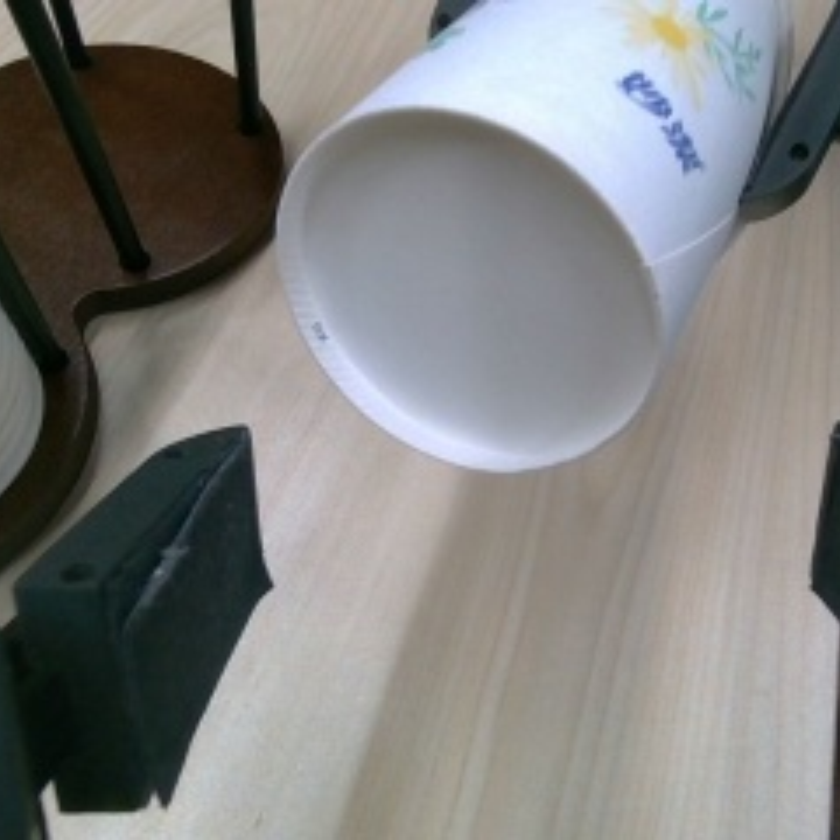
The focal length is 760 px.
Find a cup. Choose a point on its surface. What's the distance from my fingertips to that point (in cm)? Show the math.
Where the fingertips would meet: pixel (530, 470), depth: about 11.4 cm
Cup: pixel (505, 229), depth: about 8.9 cm
Ahead = object depth - fingertip depth = 8.9 - 11.4 = -2.5 cm
Right of the fingertips: about -0.5 cm
Down from the fingertips: about -3.0 cm
Distance = sqrt(ahead^2 + right^2 + down^2) = sqrt((-2.5)^2 + (-0.5)^2 + (-3.0)^2) = 3.9 cm
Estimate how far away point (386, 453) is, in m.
0.208
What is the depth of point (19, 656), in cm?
6.5
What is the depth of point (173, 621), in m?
0.074
